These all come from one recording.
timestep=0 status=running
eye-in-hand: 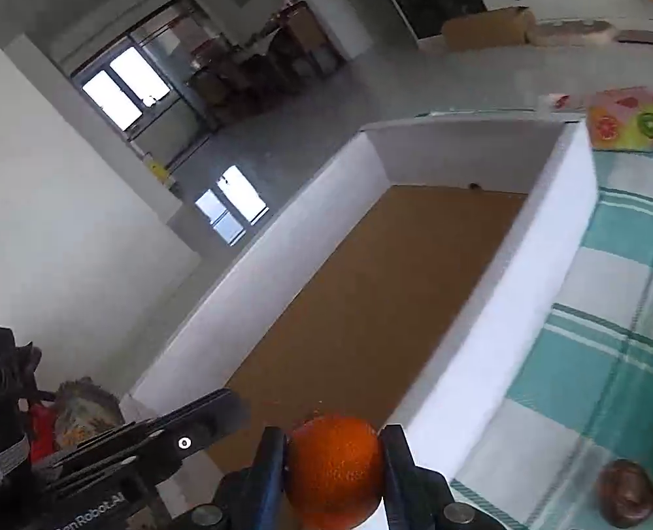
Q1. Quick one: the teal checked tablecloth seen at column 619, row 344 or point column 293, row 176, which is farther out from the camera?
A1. point column 293, row 176

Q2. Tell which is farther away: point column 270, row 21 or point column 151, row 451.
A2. point column 270, row 21

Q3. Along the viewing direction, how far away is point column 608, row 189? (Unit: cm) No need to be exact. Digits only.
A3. 36

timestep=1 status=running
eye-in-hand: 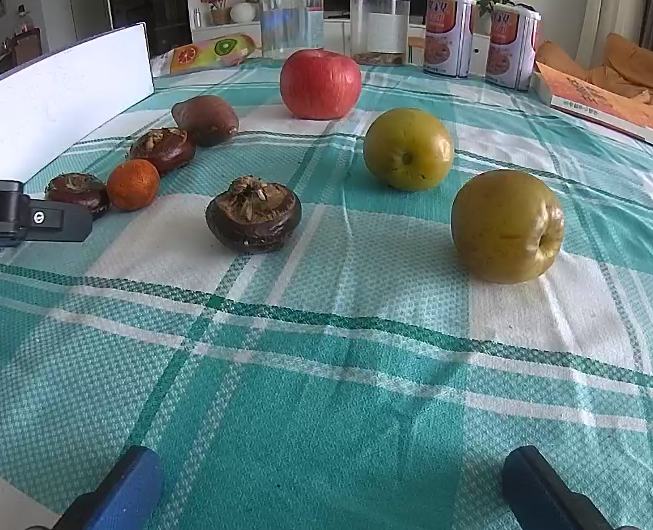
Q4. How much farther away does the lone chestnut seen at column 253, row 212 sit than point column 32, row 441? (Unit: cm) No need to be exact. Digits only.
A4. 6

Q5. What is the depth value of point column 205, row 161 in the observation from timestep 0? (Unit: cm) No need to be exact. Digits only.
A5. 408

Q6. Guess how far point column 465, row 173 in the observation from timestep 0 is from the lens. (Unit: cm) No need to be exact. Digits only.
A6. 46

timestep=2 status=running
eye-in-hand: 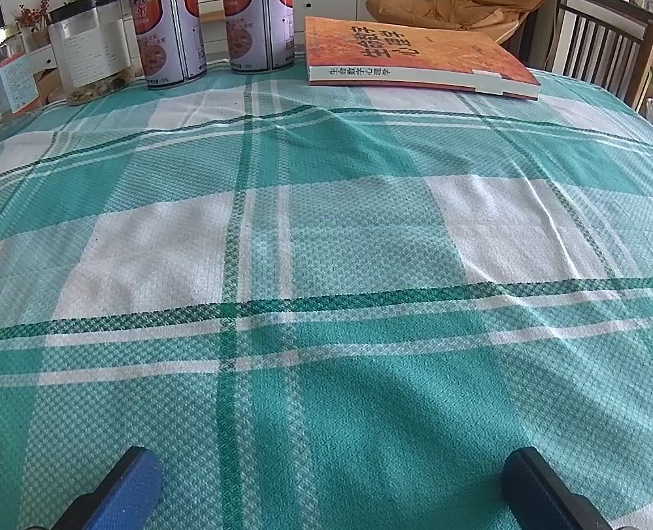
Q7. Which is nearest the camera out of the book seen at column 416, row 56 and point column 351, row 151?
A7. point column 351, row 151

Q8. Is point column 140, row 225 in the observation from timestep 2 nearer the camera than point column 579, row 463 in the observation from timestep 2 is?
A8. No.

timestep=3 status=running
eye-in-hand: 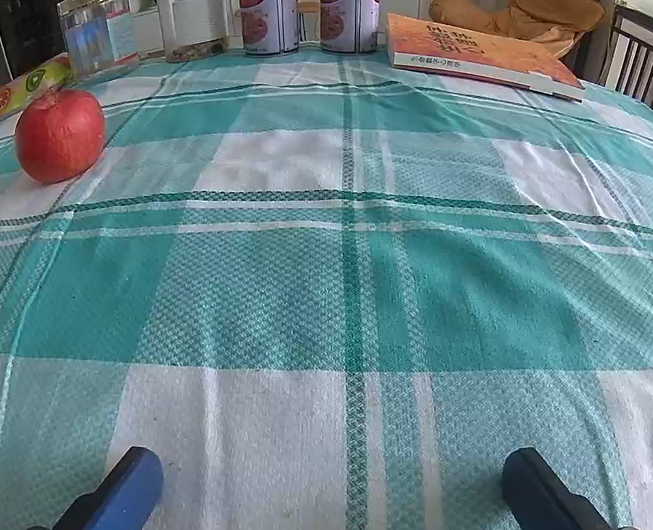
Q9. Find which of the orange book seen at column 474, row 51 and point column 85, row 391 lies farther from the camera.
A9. orange book seen at column 474, row 51

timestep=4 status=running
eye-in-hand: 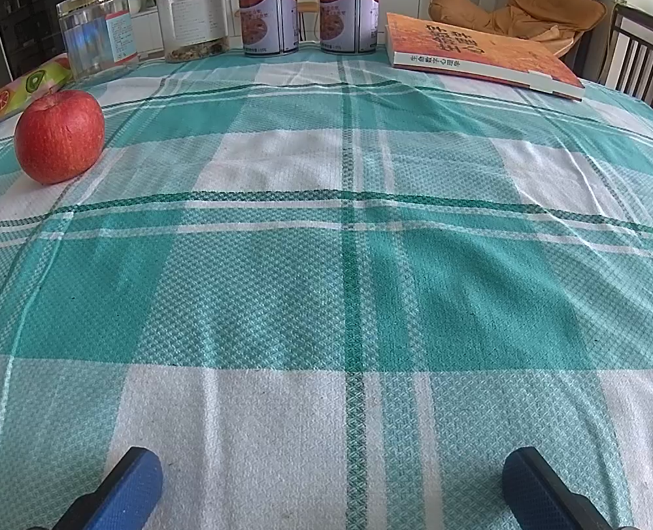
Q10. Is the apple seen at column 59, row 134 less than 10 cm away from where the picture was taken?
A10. No.

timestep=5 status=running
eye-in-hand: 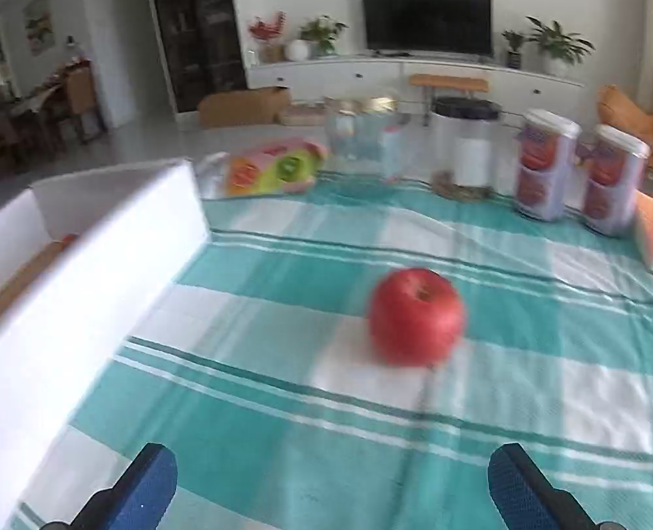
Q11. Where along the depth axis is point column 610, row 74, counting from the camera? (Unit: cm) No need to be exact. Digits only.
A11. 195

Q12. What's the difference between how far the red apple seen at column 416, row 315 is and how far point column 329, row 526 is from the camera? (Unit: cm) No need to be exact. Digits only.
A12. 6

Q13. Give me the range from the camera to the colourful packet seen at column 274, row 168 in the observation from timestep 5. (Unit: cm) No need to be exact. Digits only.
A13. 50

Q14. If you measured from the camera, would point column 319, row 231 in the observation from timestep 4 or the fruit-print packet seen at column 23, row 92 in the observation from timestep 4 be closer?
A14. point column 319, row 231 in the observation from timestep 4

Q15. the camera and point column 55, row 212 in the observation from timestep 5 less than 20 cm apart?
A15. No.

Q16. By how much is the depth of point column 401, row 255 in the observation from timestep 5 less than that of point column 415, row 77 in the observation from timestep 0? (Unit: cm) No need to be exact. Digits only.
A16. 221

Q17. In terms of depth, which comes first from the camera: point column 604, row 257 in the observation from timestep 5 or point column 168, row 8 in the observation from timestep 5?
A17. point column 604, row 257 in the observation from timestep 5

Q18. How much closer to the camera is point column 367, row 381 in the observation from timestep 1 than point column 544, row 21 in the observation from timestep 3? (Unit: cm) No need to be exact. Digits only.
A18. 141

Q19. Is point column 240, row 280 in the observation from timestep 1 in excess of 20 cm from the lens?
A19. No.

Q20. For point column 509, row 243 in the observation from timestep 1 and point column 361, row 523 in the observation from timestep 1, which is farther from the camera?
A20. point column 509, row 243 in the observation from timestep 1

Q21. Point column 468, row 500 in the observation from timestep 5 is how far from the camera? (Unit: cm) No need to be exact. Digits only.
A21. 18

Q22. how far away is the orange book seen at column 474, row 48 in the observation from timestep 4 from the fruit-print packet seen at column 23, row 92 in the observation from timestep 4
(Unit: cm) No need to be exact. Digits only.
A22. 54

